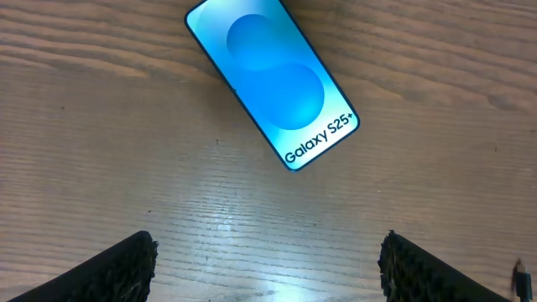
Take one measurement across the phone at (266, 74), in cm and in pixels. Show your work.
Actual span: about 7.4 cm
Edge pixels: (235, 96), (310, 44)
Span in pixels = sqrt((310 - 235)^2 + (96 - 44)^2) = 91 px
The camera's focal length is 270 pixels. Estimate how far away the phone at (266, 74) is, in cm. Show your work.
Distance from the camera = focal length * actual span / span in pixels = 270 * 7.4 / 91 = 22.0 cm
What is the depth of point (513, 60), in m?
0.243
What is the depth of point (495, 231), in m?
0.255
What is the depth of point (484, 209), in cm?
25.3
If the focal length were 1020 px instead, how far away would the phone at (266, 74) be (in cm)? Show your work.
Distance from the camera = focal length * actual span / span in pixels = 1020 * 7.4 / 91 = 82.9 cm
